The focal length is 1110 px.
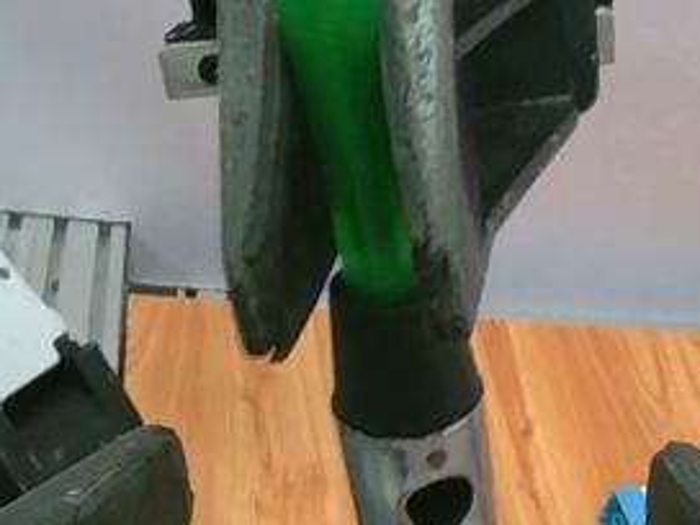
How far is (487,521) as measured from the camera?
16.1 cm

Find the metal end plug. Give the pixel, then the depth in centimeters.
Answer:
[423,508], 15.3 centimeters

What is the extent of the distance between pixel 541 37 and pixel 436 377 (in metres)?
0.06

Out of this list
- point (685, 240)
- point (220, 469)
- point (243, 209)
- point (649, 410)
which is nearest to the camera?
point (243, 209)

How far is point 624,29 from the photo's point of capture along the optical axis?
74.2cm

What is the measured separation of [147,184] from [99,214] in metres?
0.04

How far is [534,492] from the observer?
2.219 ft

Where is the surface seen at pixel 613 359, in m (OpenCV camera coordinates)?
(0.194, 0.071, 0.793)

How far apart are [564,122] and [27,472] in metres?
0.34

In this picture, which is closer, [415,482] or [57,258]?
[415,482]

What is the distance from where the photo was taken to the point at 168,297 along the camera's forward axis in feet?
2.49

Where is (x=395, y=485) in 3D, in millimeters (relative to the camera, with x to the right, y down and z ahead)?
(6, 31, 151)

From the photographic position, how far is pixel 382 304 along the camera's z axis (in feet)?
0.45

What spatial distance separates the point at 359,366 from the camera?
5.65 inches

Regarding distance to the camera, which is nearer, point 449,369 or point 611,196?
point 449,369

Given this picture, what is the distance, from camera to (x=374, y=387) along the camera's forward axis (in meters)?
0.14

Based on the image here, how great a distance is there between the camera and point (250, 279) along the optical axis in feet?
0.38
